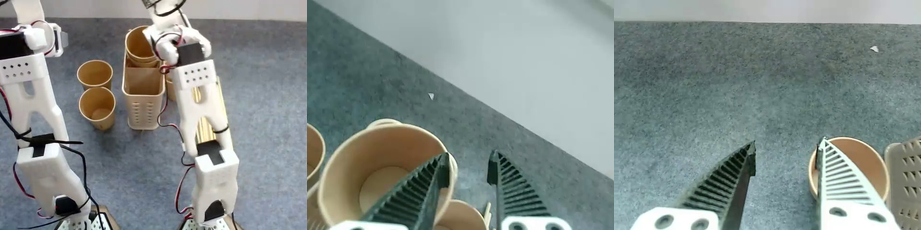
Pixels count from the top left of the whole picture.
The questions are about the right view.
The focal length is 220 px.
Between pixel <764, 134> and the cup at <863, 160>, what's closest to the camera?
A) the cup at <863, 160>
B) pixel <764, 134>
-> A) the cup at <863, 160>
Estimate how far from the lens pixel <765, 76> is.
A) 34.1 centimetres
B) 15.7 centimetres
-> A) 34.1 centimetres
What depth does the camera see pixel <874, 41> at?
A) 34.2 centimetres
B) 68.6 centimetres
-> A) 34.2 centimetres
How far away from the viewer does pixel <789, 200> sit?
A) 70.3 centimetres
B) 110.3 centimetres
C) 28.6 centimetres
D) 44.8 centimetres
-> C) 28.6 centimetres
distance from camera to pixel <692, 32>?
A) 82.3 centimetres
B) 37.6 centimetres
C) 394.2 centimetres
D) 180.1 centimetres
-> B) 37.6 centimetres
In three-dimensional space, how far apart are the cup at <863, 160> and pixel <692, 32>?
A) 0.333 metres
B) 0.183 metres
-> A) 0.333 metres
